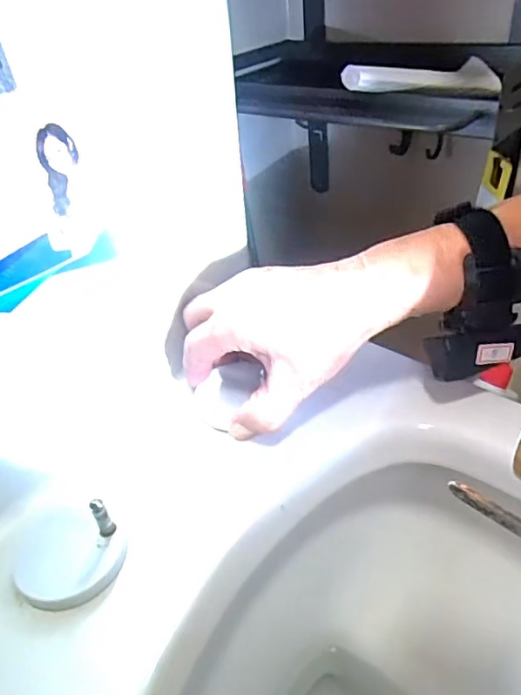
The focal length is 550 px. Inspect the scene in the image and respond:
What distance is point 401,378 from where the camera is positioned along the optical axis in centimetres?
39.4

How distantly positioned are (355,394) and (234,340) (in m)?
0.10

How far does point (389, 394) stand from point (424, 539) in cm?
12.8

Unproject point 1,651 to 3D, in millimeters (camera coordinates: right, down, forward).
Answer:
(-132, 155, 279)

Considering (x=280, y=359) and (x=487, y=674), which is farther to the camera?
(x=487, y=674)

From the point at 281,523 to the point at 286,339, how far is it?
111 millimetres

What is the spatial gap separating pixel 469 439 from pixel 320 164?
0.44 metres

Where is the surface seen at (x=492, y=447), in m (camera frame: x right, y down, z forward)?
(0.148, 0.063, 0.350)

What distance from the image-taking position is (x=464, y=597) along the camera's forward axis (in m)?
0.41

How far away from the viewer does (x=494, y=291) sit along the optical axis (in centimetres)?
32.3

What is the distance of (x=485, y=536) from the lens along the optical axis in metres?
0.41

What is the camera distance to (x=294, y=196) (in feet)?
2.39

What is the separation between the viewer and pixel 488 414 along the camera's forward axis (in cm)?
36.6

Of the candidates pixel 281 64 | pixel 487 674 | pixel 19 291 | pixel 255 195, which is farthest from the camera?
pixel 255 195

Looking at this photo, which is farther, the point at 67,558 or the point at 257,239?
the point at 257,239

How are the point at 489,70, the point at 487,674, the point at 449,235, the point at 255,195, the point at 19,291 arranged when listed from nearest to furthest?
the point at 19,291, the point at 449,235, the point at 487,674, the point at 489,70, the point at 255,195

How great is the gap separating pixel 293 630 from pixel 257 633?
0.093 feet

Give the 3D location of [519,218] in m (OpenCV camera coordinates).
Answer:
(0.149, -0.074, 0.316)

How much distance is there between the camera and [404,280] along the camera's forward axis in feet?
1.06

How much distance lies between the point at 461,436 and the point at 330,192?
0.44 m

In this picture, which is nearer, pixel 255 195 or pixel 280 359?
pixel 280 359

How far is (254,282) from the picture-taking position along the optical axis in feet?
1.19

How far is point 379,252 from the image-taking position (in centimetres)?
34.2
